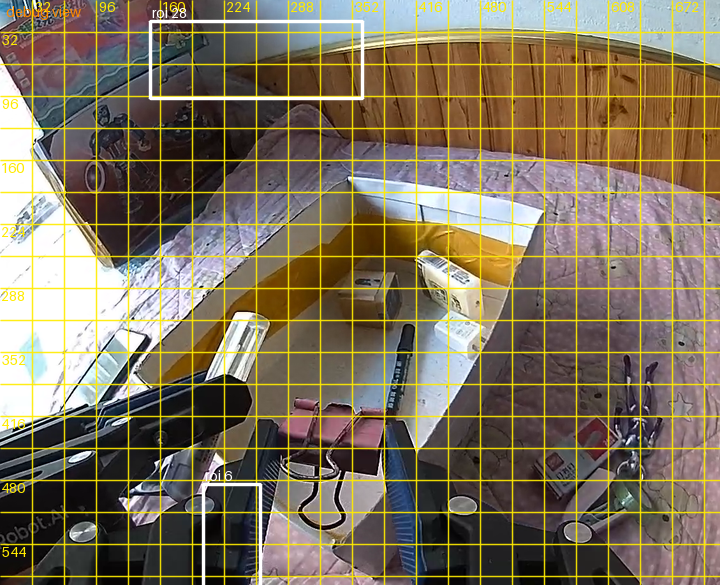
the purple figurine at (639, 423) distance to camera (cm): 25.2
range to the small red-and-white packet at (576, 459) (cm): 24.7
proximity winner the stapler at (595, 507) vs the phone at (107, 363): stapler
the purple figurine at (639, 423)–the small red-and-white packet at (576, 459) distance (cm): 7.1
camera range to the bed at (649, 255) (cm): 39.9
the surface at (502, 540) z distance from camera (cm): 6.4
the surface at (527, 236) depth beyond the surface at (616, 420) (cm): 6.5
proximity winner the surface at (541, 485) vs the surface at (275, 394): surface at (541, 485)
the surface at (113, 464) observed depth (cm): 8.1
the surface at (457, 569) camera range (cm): 6.2
